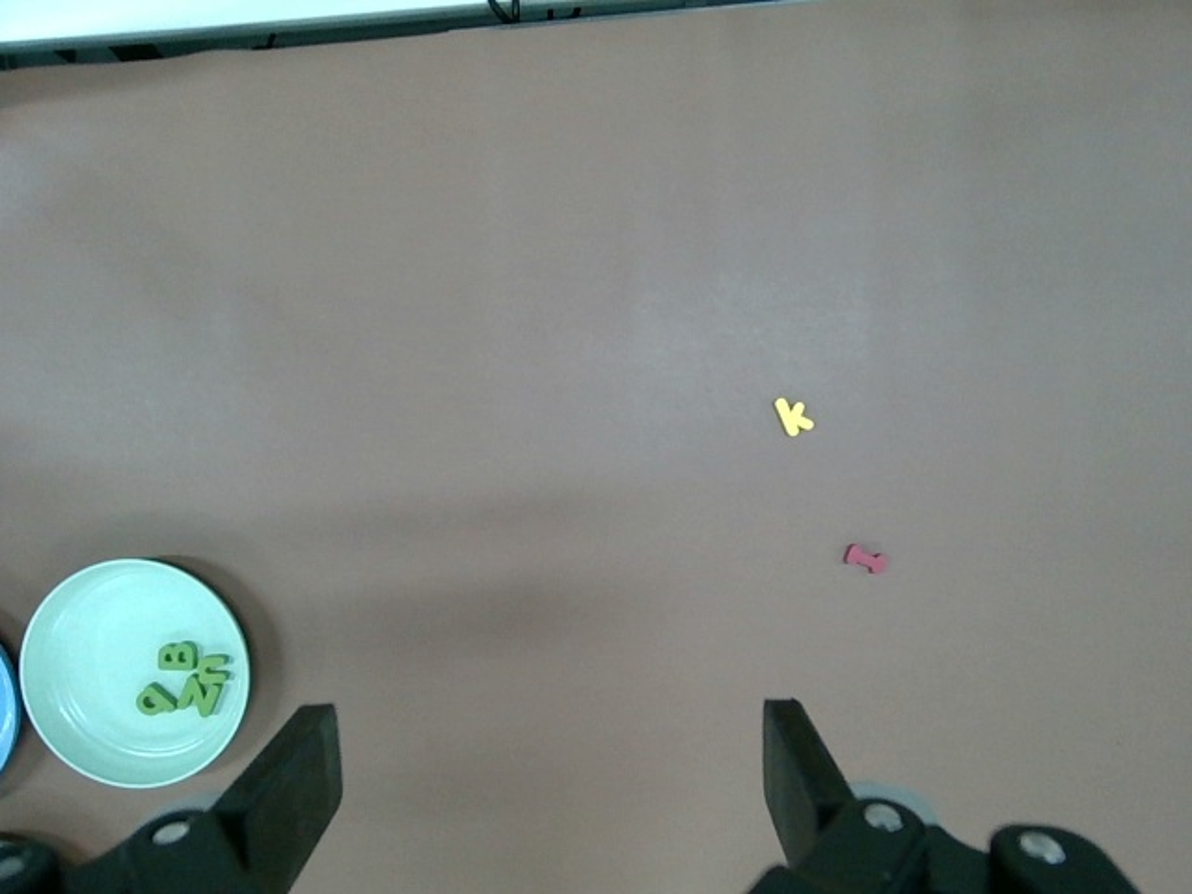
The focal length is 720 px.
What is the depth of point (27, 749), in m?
0.647
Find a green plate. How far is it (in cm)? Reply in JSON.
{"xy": [97, 632], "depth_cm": 62.9}
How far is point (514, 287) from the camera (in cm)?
61.2
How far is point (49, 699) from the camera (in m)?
0.623
